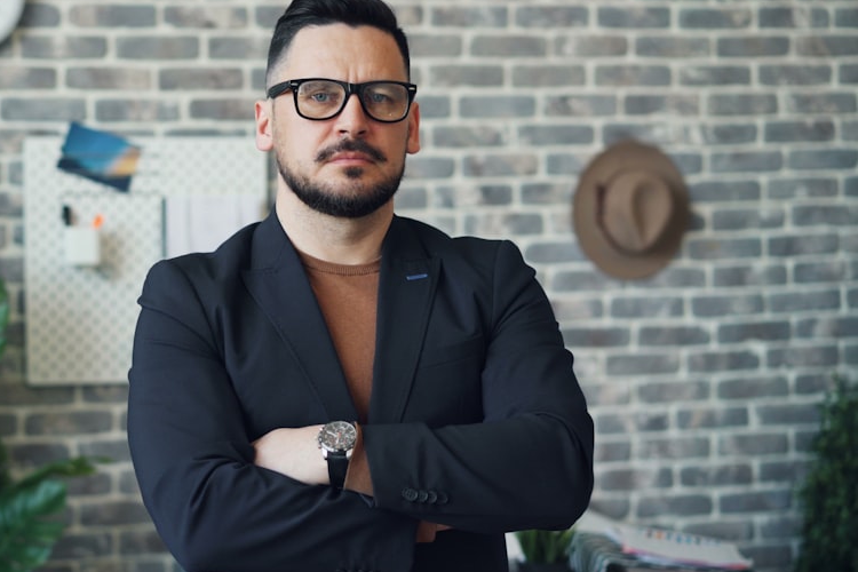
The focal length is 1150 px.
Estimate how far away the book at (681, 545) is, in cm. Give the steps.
Edges: (616, 541), (750, 560)
True size ≈ 32.7 cm
Size in the image = √((750 − 616)² + (560 − 541)²) = 135 px
Depth = focal length × true size ÷ size in the image = 1150 × 32.7 ÷ 135 = 278.6 cm
